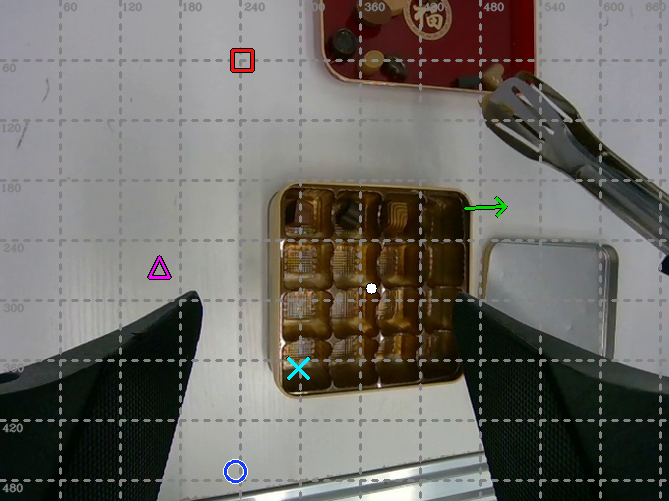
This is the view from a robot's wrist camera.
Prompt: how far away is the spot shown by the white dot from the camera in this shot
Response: 39.3cm

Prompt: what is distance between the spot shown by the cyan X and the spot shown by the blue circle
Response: 11.6cm

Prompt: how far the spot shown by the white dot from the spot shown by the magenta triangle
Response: 19.2cm

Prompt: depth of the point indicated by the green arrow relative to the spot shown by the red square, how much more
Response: 8.2cm

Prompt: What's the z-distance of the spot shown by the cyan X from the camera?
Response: 37.4cm

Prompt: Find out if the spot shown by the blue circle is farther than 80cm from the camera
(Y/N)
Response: N

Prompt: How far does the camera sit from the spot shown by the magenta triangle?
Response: 35.6cm

